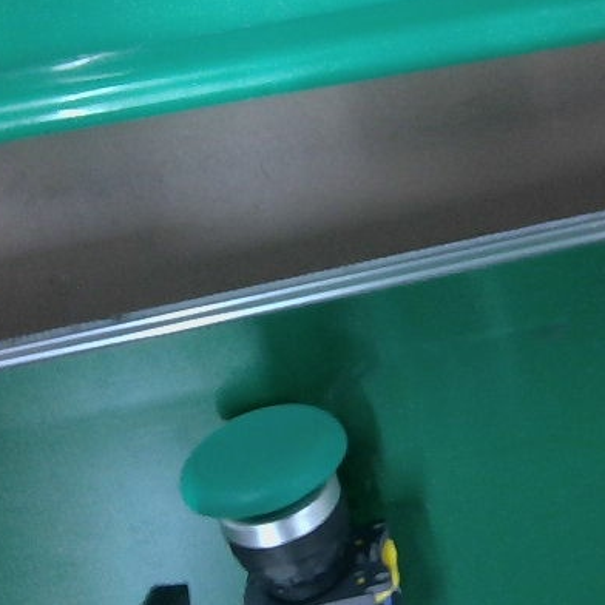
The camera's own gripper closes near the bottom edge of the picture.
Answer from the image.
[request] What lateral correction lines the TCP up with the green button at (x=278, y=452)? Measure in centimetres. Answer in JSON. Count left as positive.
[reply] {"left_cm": 2.9}
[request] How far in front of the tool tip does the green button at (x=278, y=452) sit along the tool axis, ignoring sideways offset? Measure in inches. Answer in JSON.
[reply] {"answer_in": 0.3}
